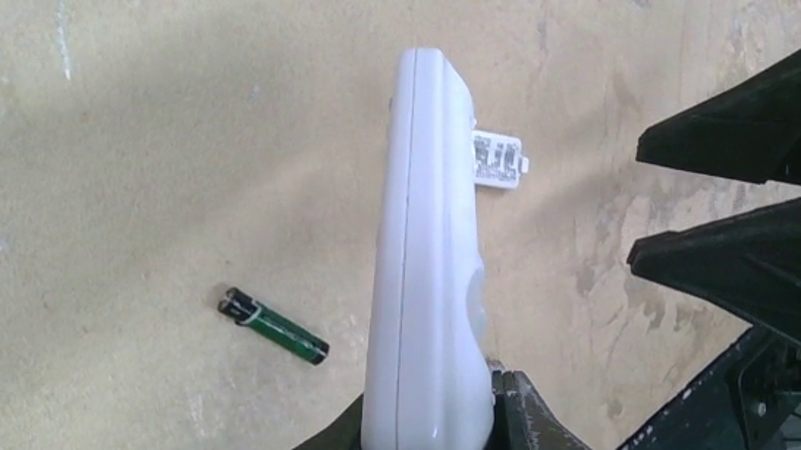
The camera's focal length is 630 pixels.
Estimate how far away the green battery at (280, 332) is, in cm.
23.2
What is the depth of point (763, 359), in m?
0.457
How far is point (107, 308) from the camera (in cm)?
19.7
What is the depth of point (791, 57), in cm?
22.4
